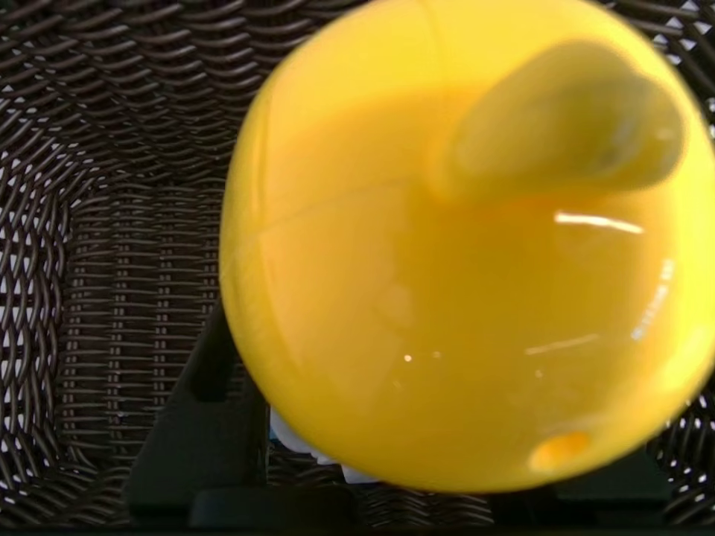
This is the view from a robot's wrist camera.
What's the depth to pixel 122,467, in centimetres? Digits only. 19
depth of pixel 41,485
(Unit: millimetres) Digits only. 173
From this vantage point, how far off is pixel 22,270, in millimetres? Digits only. 193
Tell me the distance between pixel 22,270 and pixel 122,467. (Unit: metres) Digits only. 0.09
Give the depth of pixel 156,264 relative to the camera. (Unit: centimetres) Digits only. 21
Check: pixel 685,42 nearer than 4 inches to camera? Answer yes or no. no
